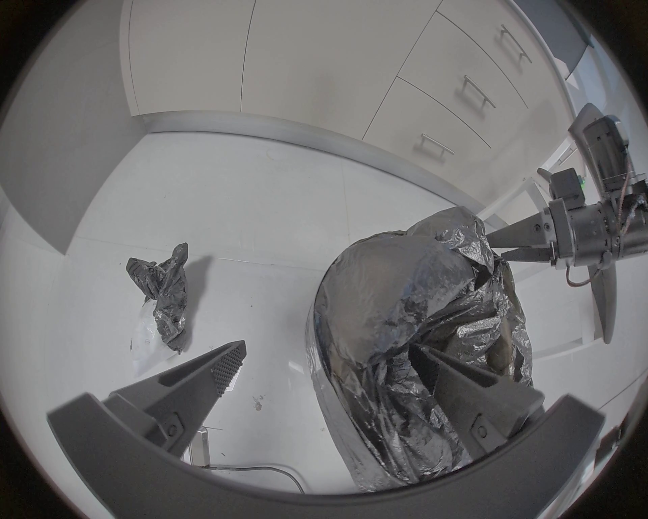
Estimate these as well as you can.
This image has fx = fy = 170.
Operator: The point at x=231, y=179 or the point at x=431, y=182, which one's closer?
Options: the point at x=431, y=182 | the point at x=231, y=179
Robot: the point at x=231, y=179
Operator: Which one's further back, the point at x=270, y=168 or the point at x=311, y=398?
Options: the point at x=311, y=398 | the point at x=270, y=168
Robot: the point at x=270, y=168
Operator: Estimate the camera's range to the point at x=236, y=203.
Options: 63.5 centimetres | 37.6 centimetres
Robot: 37.6 centimetres
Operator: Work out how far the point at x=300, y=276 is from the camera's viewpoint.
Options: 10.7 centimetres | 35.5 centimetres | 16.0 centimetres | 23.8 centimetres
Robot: 35.5 centimetres
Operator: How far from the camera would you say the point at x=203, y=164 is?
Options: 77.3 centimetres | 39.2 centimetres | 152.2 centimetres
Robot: 39.2 centimetres
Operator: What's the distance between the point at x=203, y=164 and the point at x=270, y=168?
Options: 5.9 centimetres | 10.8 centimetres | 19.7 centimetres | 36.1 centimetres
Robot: 19.7 centimetres
